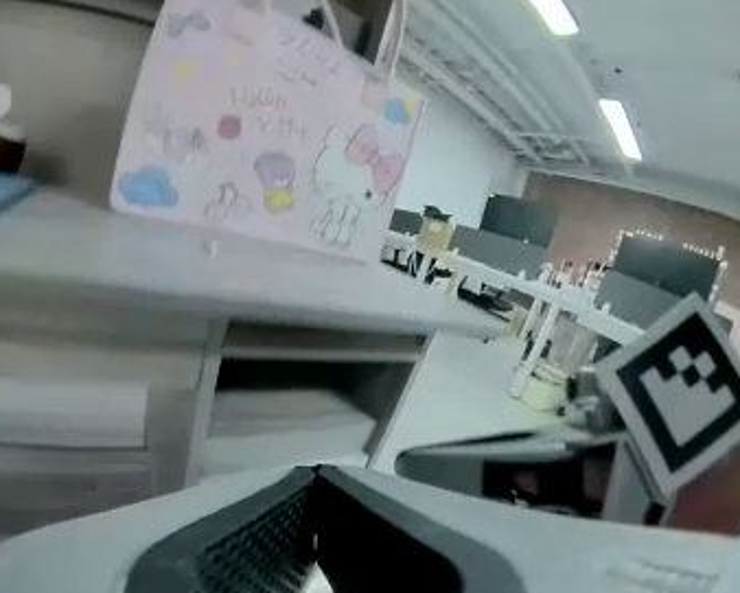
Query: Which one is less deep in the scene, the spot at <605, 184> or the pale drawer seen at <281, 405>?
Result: The pale drawer seen at <281, 405>
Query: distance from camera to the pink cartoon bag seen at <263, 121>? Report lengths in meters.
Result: 0.322 m
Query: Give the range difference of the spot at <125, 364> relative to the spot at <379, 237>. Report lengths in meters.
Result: -0.303 m
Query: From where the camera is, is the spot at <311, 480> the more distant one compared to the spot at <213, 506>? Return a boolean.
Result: True
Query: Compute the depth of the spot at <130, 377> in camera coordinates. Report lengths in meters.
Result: 0.177 m
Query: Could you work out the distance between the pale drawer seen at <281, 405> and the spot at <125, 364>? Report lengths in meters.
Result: 0.184 m
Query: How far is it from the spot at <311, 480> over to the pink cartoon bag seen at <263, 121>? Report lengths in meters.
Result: 0.351 m
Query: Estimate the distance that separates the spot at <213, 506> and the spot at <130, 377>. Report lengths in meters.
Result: 0.156 m
